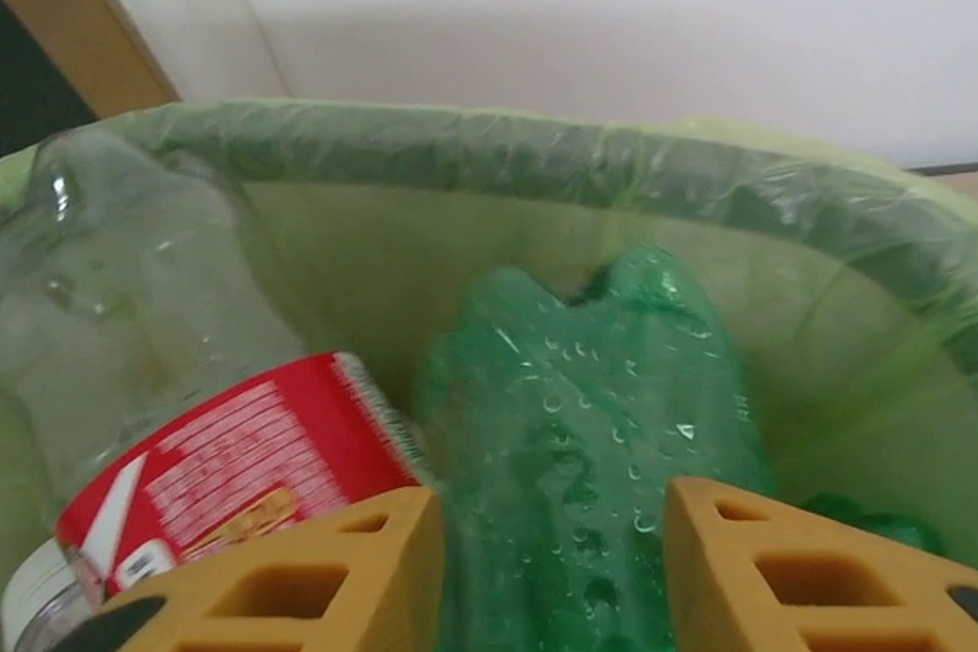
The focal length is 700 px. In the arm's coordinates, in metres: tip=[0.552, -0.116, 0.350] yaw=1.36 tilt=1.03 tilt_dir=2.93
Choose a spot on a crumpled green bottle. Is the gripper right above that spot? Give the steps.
Crumpled green bottle: at (585, 407)
Going straight down, the gripper lands at: (545, 539)
Gap right in the picture ≈ 0.008 m
Gap up in the picture ≈ 0.022 m
Picture right, in the arm's axes = (cos(yaw), sin(yaw)) = (cos(1.36), sin(1.36)) = (0.209, 0.978)
Picture up, in the arm's axes = (-sin(yaw), cos(yaw)) = (-0.978, 0.209)
Move = gap right * picture right + gap up * picture up = 0.008 * (0.209, 0.978) + 0.022 * (-0.978, 0.209) = (-0.020, 0.012) m
Goal = tip + move = (0.552, -0.116) + (-0.020, 0.012) = (0.532, -0.104) m
Distance to move = sqrt((-0.020)^2 + 0.012^2) = 0.023 m
Lined up (within 0.02 m)? 0.023 >= 0.02, so no
